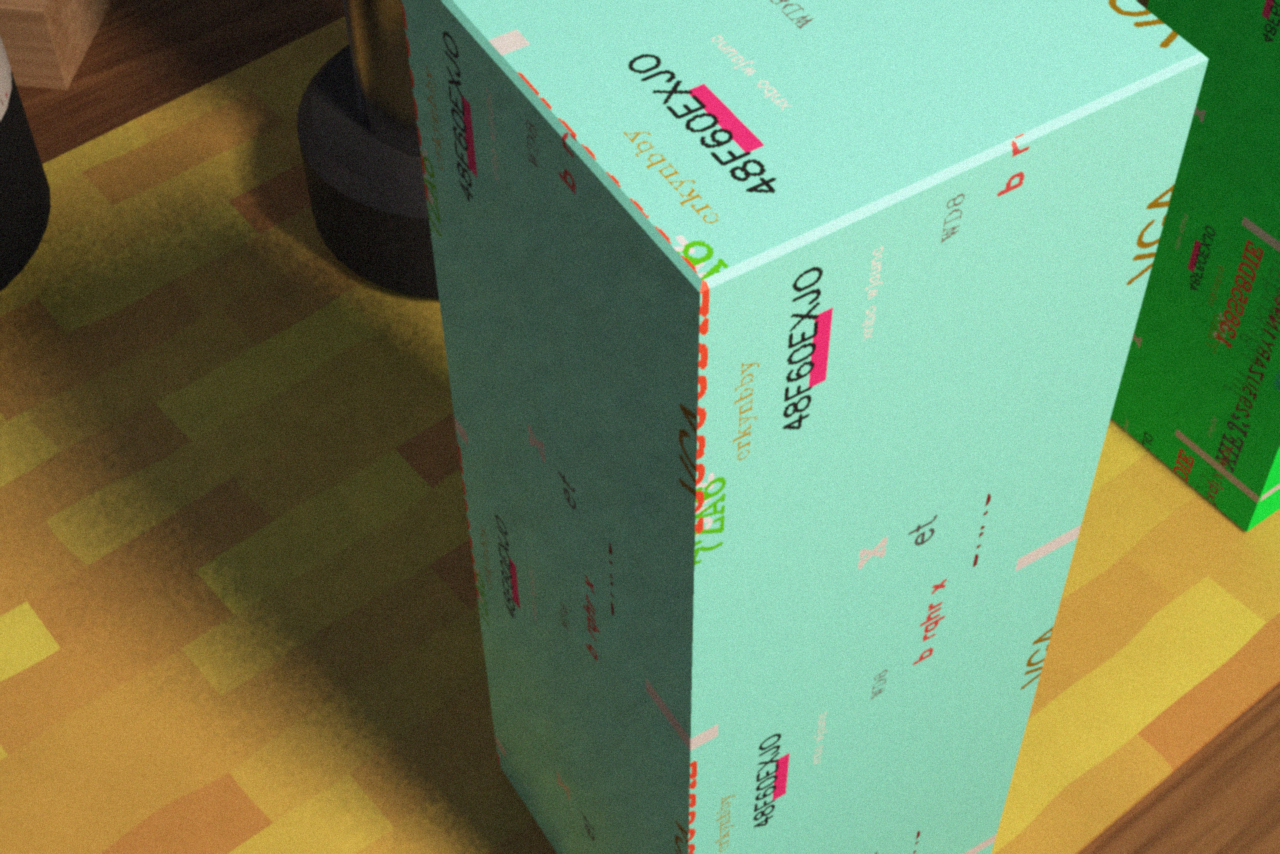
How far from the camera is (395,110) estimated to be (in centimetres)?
45.7

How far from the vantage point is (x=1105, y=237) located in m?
0.24

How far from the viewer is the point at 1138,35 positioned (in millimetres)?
231

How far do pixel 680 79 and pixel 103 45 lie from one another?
0.36 metres

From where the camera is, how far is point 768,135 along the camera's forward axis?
8.68 inches

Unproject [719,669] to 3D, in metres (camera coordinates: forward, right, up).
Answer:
(0.266, 0.011, -0.033)

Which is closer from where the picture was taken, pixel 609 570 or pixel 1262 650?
pixel 609 570

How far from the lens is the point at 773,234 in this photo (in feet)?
0.69

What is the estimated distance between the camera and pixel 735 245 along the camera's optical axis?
209mm

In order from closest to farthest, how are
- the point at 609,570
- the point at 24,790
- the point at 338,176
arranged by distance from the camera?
the point at 609,570 < the point at 24,790 < the point at 338,176

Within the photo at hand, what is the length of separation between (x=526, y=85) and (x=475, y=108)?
18mm

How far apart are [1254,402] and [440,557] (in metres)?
0.18

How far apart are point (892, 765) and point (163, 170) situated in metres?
0.28

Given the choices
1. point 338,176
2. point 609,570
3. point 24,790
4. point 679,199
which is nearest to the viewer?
point 679,199

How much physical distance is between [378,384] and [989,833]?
182mm

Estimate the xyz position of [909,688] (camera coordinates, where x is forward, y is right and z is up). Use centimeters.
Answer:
(30.6, 4.2, -4.1)

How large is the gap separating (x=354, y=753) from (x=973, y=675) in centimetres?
14.4

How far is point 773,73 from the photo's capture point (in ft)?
0.75

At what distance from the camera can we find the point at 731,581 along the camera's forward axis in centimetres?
25.2

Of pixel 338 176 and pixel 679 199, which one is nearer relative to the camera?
pixel 679 199

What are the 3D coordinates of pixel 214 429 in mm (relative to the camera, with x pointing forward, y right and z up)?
(457, -100, -1)

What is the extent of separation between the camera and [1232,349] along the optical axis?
16.10 inches

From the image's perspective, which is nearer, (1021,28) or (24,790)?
(1021,28)
